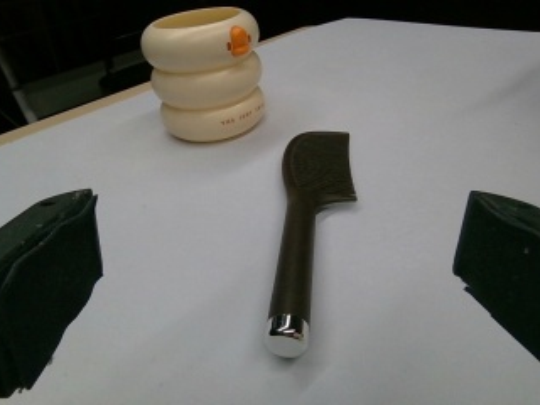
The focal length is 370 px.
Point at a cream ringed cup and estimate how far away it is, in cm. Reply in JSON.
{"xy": [206, 76], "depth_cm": 29.6}
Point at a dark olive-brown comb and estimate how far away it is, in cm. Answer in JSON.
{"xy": [311, 210], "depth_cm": 22.1}
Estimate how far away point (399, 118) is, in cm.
33.0
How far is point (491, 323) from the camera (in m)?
0.161
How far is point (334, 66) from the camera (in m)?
0.467
